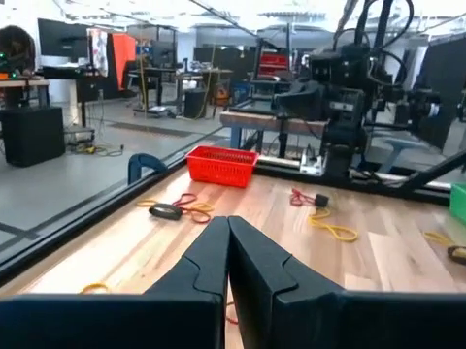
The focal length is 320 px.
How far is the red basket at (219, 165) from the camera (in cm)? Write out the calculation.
True size ~ 13.7 cm
Opposite edges: (188, 161), (251, 170)
Apparent size = sqrt((251 - 188)**2 + (170 - 161)**2) = 64 px
Distance from the camera = focal length * true size / apparent size = 320 * 13.7 / 64 = 68.5 cm
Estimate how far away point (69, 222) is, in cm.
45.7
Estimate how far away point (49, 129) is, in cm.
344.4
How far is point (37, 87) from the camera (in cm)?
355.6
